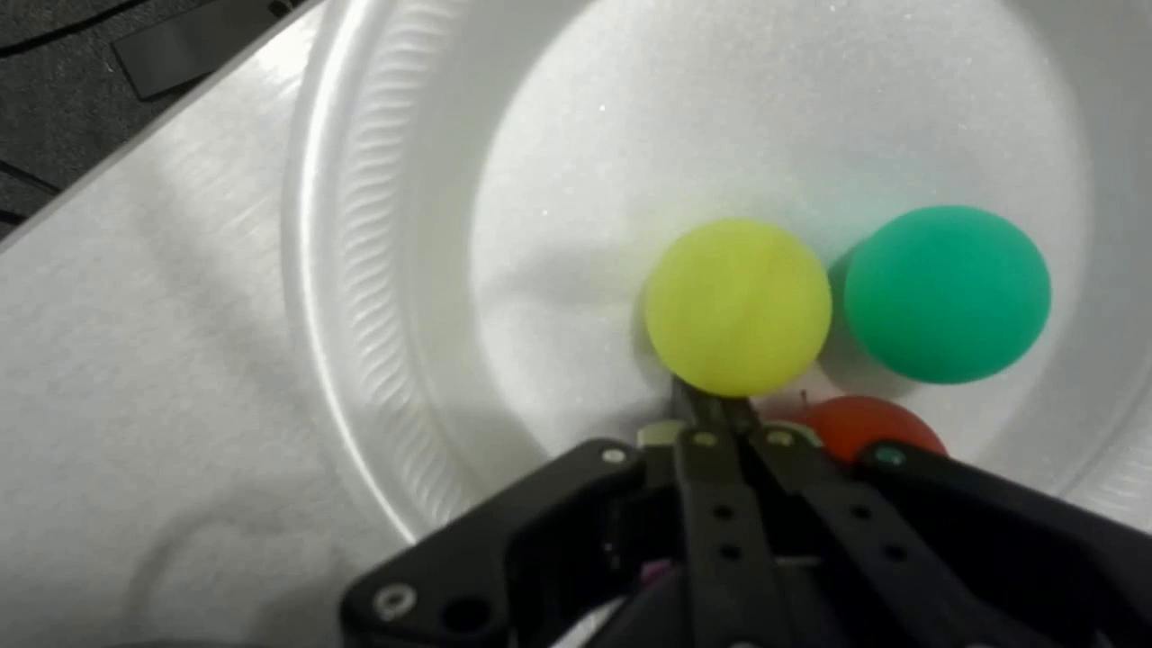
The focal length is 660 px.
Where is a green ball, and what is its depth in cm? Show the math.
Pixel: (946, 282)
Opposite edges: (946, 206), (946, 382)
Size in pixels = 382 - 206 = 176 px
Physical size ~ 3.8 cm
Depth = focal length * physical size / size in pixels = 660 * 3.8 / 176 = 14.2 cm
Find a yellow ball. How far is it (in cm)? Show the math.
Pixel: (738, 293)
Opposite edges: (661, 259), (816, 356)
Size in pixels = sqrt((816 - 661)**2 + (356 - 259)**2) = 183 px
Physical size ~ 4.0 cm
Depth = focal length * physical size / size in pixels = 660 * 4.0 / 183 = 14.4 cm
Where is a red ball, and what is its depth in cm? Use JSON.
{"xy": [853, 421], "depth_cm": 14.6}
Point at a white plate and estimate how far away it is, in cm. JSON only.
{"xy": [529, 131], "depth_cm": 15.5}
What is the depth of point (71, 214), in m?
0.16
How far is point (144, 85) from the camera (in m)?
0.80
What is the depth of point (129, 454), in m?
0.17
